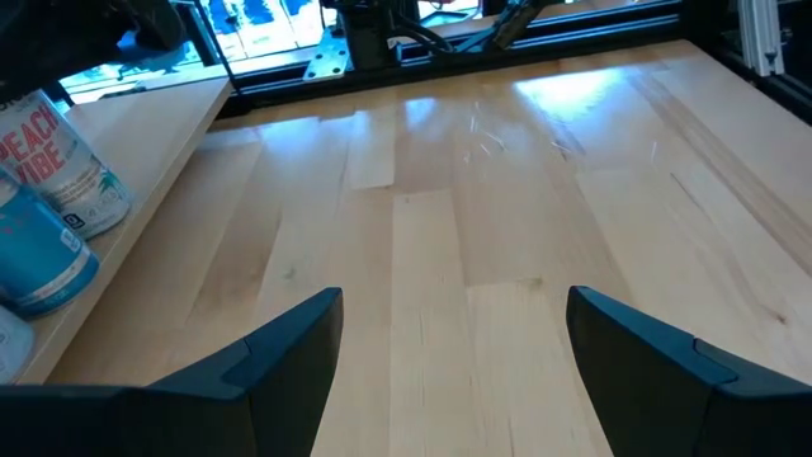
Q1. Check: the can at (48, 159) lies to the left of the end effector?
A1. yep

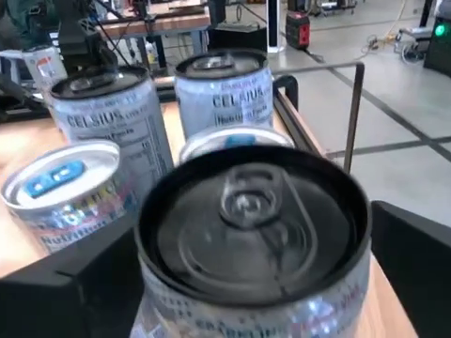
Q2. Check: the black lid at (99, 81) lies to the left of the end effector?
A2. yep

